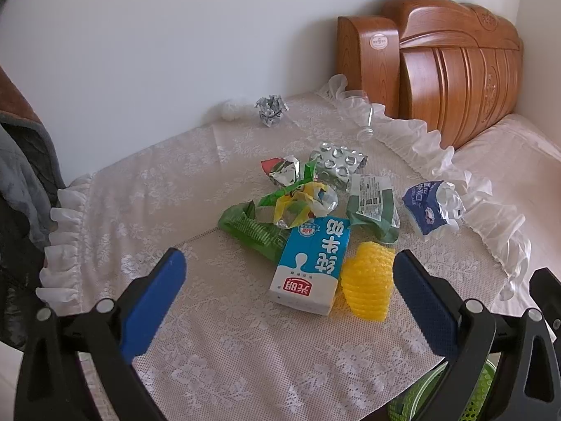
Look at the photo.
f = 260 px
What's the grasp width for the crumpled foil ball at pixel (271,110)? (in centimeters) Roughly 5.7 centimeters.
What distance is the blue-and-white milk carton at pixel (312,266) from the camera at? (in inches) Its depth is about 9.7 inches.
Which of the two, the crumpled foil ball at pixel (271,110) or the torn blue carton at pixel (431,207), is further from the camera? the crumpled foil ball
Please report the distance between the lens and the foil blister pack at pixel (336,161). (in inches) 14.2 inches from the camera.
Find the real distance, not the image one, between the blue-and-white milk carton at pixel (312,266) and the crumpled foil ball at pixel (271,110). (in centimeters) It's about 33.4 centimeters.
